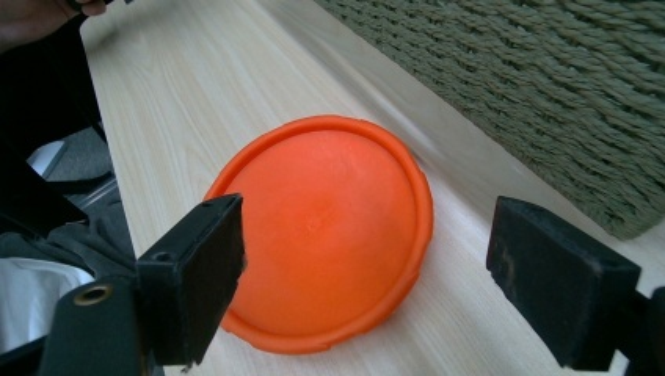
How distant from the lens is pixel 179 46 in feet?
1.244

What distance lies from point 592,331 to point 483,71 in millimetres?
149

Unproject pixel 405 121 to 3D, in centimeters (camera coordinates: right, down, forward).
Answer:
(5.2, -4.7, 23.8)

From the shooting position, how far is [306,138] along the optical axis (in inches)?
9.30

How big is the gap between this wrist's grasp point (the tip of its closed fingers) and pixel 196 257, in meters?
0.057

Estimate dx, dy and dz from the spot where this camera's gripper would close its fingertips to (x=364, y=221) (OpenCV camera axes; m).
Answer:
(0.011, 0.011, 0.093)

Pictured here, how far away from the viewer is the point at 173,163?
0.960 ft

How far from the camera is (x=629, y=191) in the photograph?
144mm

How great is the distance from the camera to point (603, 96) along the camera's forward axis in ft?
0.422

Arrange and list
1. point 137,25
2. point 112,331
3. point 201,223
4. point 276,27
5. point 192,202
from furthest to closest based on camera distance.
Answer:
point 137,25 → point 276,27 → point 192,202 → point 201,223 → point 112,331

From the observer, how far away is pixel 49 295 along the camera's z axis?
0.320m

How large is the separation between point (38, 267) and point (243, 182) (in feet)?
0.958

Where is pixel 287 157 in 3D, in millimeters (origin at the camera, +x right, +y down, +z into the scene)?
(-30, -22, 237)

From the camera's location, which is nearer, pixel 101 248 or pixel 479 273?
pixel 479 273

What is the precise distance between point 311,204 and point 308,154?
3.6cm

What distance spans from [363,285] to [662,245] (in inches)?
5.70

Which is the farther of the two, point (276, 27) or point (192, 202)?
point (276, 27)

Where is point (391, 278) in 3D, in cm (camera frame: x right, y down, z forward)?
(3.2, 4.8, 18.3)

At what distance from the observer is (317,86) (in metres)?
0.281

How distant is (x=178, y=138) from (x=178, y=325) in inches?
10.79

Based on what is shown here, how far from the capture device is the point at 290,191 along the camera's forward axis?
228mm

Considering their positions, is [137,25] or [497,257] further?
[137,25]

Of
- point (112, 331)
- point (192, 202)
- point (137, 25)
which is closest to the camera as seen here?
point (112, 331)

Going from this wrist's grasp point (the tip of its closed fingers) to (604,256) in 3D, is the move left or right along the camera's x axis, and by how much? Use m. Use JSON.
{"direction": "right", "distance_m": 0.044}

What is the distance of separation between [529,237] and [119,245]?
44.0cm

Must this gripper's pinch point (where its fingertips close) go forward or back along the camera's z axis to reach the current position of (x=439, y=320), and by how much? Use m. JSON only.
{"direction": "forward", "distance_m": 0.062}

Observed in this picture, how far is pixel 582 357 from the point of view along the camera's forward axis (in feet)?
0.222
